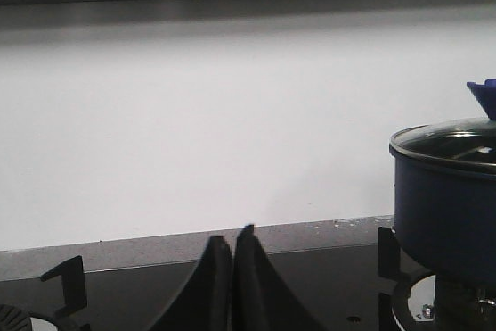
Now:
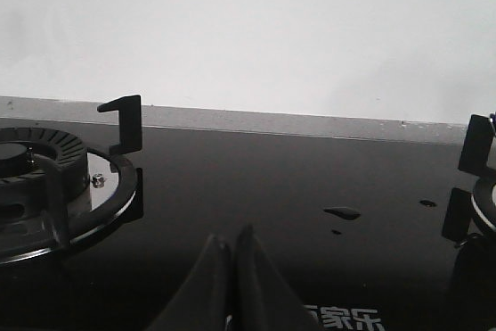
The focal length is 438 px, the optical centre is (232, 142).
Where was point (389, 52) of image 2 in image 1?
[311, 162]
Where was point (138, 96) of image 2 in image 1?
[79, 257]
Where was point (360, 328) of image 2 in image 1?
out of view
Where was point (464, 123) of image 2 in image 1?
[389, 215]
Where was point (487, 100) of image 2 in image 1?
hidden
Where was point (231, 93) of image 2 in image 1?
[175, 218]
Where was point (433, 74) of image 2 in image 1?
[352, 176]
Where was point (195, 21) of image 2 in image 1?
[133, 160]
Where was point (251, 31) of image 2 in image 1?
[186, 161]
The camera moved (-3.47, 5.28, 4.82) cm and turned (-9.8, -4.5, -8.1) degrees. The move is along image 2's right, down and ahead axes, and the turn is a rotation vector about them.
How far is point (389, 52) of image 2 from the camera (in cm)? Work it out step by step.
In image 1: (311, 162)
Lens distortion: small
Without the rotation = (311, 162) rotated by (9.8, 4.5, 8.1) degrees = (349, 100)
Disparity in y = 100 - 52 = 48 px
Pixels from centre = 100 - 142 = -42 px
Depth = (focal length * move down - pixels from centre * move ahead) / disparity = (438 * 5.28 - (-42) * 4.82) / 48 = (2312.64 - (-202.44)) / 48 = 2515.08 / 48 = 52.4 cm
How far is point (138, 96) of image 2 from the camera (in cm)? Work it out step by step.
In image 1: (79, 257)
Lens distortion: small
Without the rotation = (79, 257) rotated by (9.8, 4.5, 8.1) degrees = (111, 159)
Disparity in y = 159 - 96 = 63 px
Pixels from centre = 159 - 142 = 17 px
Depth = (focal length * move down - pixels from centre * move ahead) / disparity = (438 * 5.28 - 17 * 4.82) / 63 = (2312.64 - 81.94) / 63 = 2230.7 / 63 = 35.4 cm
